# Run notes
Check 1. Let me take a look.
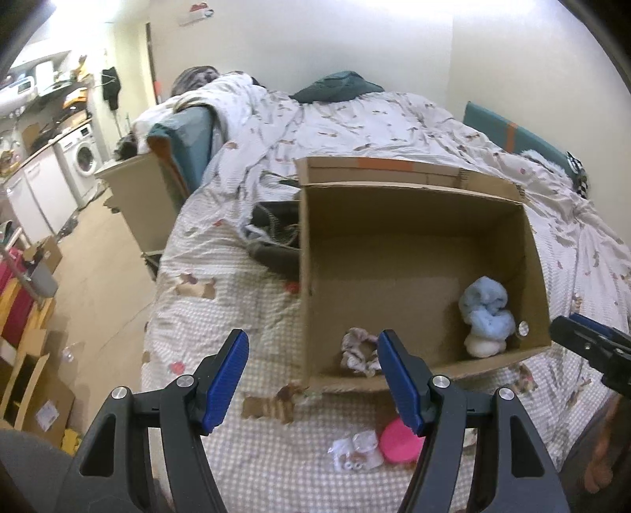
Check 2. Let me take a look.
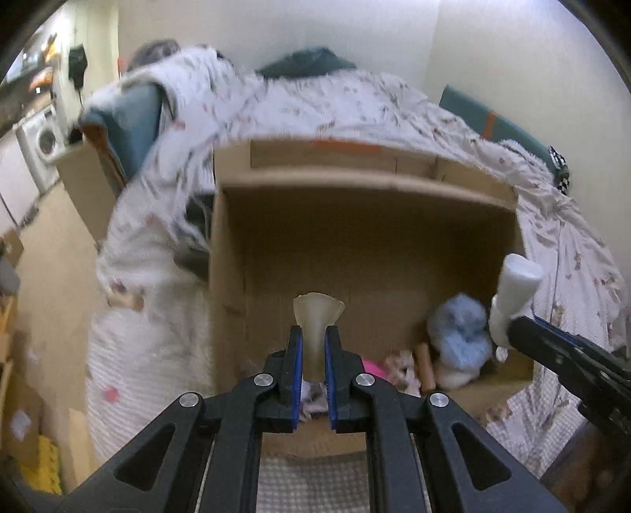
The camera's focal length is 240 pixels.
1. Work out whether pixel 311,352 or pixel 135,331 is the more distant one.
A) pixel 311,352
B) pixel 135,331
B)
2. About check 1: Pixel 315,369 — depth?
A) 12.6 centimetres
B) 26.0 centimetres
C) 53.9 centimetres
B)
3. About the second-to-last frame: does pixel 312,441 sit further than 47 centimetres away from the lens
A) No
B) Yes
A)
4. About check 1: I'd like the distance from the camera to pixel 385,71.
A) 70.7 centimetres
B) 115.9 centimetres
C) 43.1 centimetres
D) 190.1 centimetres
B)
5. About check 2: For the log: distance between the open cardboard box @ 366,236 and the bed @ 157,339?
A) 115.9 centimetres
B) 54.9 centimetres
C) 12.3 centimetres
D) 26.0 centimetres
D)
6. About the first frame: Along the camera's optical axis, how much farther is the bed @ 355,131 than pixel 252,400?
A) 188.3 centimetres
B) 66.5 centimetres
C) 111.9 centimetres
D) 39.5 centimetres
B)
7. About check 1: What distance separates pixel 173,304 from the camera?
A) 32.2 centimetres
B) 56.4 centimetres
A)
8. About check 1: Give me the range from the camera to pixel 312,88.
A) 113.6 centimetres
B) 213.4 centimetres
A)
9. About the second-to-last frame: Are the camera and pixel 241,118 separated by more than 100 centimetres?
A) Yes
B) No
B)
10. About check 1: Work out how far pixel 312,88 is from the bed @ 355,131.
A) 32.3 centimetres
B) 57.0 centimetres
B)
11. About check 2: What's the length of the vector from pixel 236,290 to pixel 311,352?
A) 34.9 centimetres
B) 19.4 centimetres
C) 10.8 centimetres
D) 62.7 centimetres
C)
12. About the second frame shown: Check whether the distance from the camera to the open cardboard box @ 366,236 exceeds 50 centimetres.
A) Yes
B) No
B)
